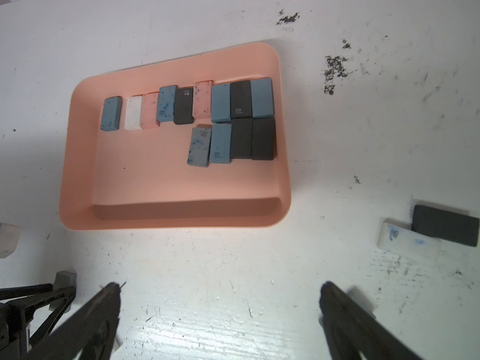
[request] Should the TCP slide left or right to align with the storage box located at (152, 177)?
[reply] left
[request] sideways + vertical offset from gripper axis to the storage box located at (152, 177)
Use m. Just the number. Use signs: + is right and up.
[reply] [-0.092, -0.031]
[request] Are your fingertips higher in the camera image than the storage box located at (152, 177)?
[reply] no
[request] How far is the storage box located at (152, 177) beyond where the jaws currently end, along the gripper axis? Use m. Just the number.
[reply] 0.177
